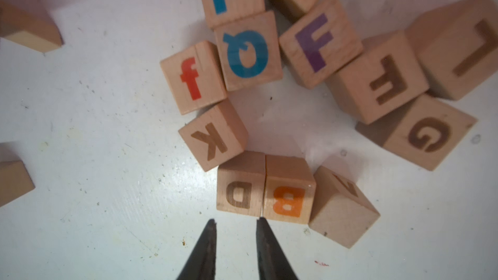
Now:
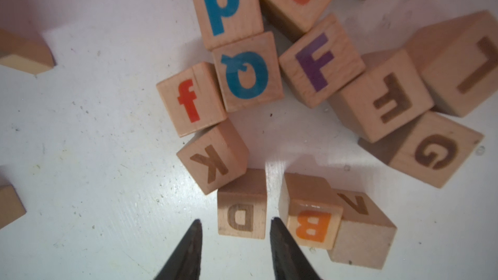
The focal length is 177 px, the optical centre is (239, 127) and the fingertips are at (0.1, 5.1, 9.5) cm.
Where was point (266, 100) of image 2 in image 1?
[266, 79]
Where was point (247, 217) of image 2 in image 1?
[245, 195]
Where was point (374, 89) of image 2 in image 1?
[370, 71]
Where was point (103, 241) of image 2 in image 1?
[107, 218]
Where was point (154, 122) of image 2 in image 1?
[158, 102]
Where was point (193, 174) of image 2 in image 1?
[193, 151]
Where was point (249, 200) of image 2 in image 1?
[248, 178]
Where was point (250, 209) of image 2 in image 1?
[248, 187]
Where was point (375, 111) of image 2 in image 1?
[371, 92]
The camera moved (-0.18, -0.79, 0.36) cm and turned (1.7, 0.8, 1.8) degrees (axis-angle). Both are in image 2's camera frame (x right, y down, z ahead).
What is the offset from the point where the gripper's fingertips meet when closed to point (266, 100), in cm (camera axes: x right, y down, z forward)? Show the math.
In image 1: (266, 79)
Lens distortion: small, but non-square pixels can throw off triangulation
Depth ≈ 8.8 cm
Right of the camera = (x - centre x) · depth / focal length = (266 - 239) · 8.8 / 177 = 1.3 cm
Down from the camera = (y - centre y) · depth / focal length = (100 - 127) · 8.8 / 177 = -1.3 cm
From the fingertips = (right, down, depth) - fingertips = (1.3, -1.3, 8.8) - (0.1, 5.1, 9.5) = (1.2, -6.4, -0.7) cm
Is that point where the fingertips would close? no
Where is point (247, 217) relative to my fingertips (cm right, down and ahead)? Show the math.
In image 1: (245, 195)
Lens distortion: small, but non-square pixels can throw off triangulation
Depth ≈ 10.7 cm
Right of the camera ≈ 0.5 cm
Down from the camera ≈ 5.1 cm
From the fingertips = (right, down, depth) - fingertips = (0.5, 5.1, 10.7) - (0.1, 5.1, 9.5) = (0.4, 0.0, 1.2) cm
Is that point where the fingertips would close? maybe
